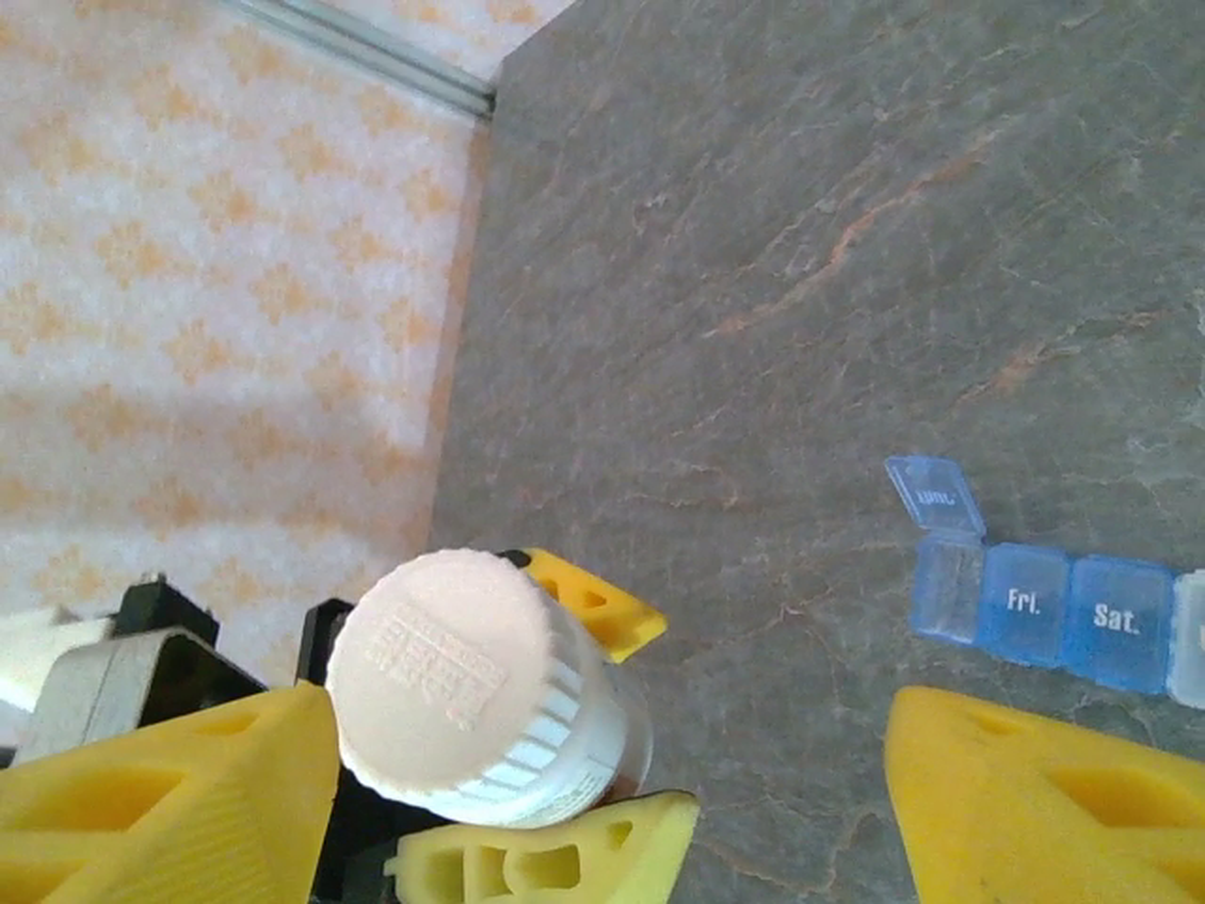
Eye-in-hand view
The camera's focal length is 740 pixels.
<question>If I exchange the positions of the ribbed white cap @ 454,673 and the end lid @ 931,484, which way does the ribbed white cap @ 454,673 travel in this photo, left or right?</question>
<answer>Right.</answer>
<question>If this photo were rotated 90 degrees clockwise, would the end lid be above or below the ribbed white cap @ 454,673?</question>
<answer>Below.</answer>
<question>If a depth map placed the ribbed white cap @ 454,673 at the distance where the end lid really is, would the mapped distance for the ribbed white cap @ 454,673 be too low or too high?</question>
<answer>Too high.</answer>
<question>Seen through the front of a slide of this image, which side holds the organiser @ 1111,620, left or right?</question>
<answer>Right.</answer>
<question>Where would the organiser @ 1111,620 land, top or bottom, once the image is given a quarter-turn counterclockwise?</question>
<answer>Top.</answer>
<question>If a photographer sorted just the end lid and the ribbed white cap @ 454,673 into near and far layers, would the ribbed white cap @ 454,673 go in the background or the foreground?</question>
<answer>The foreground.</answer>
